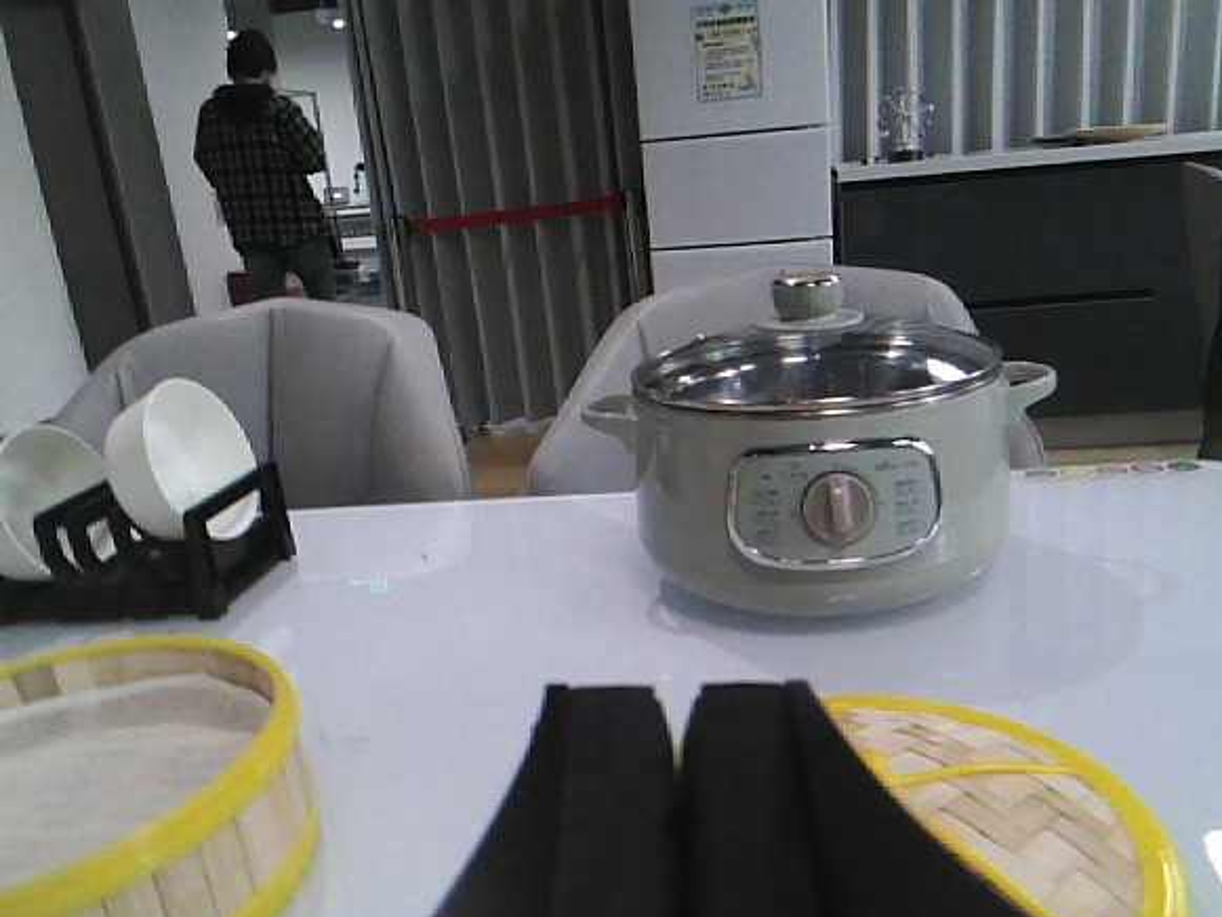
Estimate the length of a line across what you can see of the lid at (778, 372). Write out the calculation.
Real span ~ 23.0 cm
Opposite edges: (633, 385), (998, 353)
Apparent span = sqrt((998 - 633)**2 + (385 - 353)**2) = 366 px
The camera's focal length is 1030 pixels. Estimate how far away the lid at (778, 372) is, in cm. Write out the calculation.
Distance = focal length * real span / apparent span = 1030 * 23.0 / 366 = 64.7 cm
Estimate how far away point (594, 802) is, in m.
0.091
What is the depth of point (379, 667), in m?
0.627
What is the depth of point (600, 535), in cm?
81.1
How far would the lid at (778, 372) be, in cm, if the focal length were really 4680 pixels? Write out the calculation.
Distance = focal length * real span / apparent span = 4680 * 23.0 / 366 = 294.1 cm
